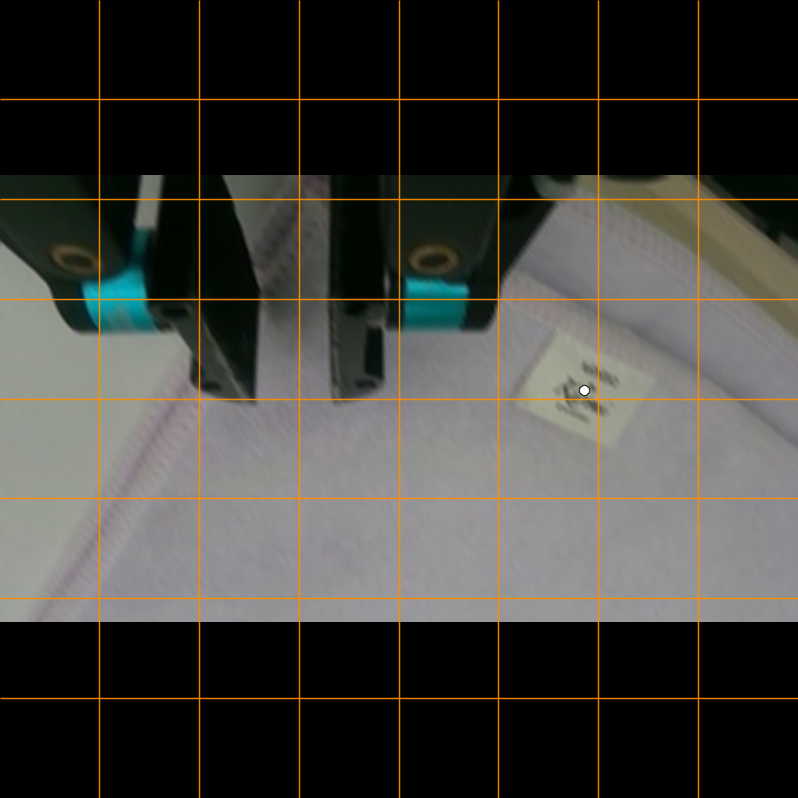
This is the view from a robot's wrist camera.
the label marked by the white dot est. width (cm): 2.1
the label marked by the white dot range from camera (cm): 13.9
